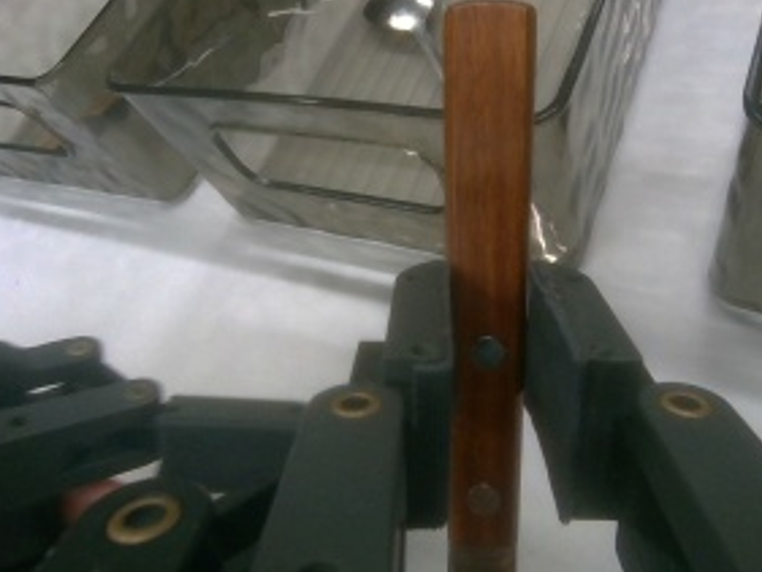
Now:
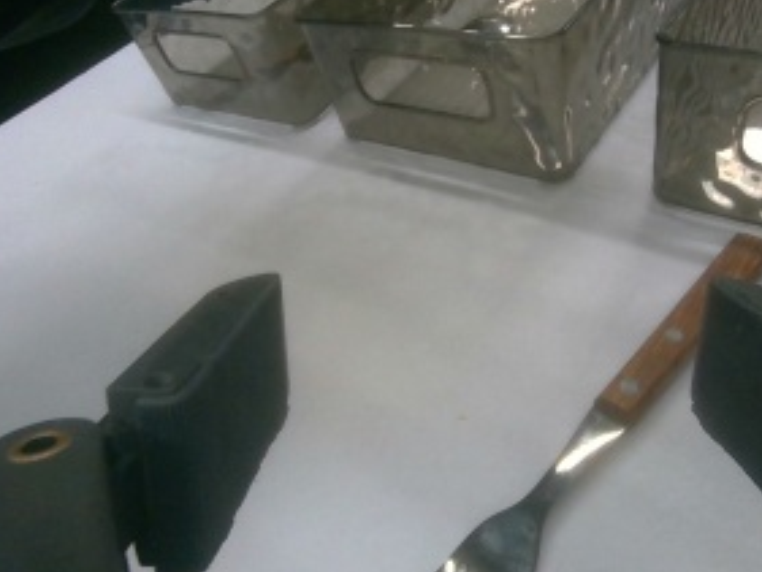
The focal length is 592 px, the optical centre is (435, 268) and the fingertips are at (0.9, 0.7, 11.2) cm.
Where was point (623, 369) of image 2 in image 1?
out of view
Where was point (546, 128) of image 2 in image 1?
[540, 221]
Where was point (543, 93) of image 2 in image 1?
[533, 185]
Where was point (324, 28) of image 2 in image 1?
[158, 99]
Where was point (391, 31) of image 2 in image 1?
[265, 102]
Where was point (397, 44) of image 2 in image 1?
[280, 119]
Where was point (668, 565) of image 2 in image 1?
out of view
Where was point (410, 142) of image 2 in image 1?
[332, 225]
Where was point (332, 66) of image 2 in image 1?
[188, 142]
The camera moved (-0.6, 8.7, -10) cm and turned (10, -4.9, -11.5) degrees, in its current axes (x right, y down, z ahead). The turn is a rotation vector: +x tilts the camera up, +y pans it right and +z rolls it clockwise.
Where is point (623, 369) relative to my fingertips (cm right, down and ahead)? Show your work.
Same point in image 1: out of view, so can't triangulate
Depth by eye ≈ 20.4 cm
Right of the camera = (x - centre x) * depth / focal length = (623 - 435) * 20.4 / 592 = 6.5 cm
Down from the camera = (y - centre y) * depth / focal length = (369 - 268) * 20.4 / 592 = 3.5 cm
From the fingertips = (right, down, depth) - fingertips = (6.5, 3.5, 20.4) - (0.9, 0.7, 11.2) = (5.6, 2.8, 9.2) cm
Would the fingertips close on that exact spot? no
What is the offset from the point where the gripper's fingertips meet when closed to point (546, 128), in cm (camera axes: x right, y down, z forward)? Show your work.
Same point in image 1: (540, 221)
Lens distortion: small
Without the rotation = (540, 221) rotated by (-10, 4.9, 11.5) degrees = (591, 352)
Shift in y = 352 - 128 = 224 px
Pixels from centre = 352 - 268 = 84 px
Depth = (focal length * move down - pixels from centre * move ahead) / shift = (592 * 8.7 - 84 * (-10)) / 224 = (5150.4 - (-840)) / 224 = 5990.4 / 224 = 26.7 cm
Right of the camera = (x - centre x) * depth / focal length = (546 - 435) * 26.7 / 592 = 5.0 cm
Down from the camera = (y - centre y) * depth / focal length = (128 - 268) * 26.7 / 592 = -6.3 cm
From the fingertips = (right, down, depth) - fingertips = (5.0, -6.3, 26.7) - (0.9, 0.7, 11.2) = (4.1, -7.0, 15.5) cm
Would the fingertips close on that exact spot? no
